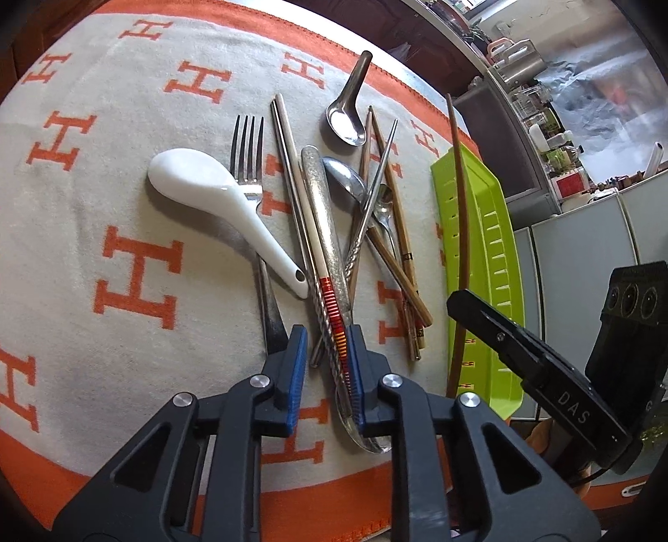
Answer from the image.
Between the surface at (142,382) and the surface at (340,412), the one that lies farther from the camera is the surface at (340,412).
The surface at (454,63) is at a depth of 71.8 cm.
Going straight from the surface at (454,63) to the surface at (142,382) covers 123.8 cm.
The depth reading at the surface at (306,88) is 19.5 cm.
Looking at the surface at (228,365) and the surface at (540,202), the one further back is the surface at (540,202).
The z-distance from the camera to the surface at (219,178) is 11.6 cm.
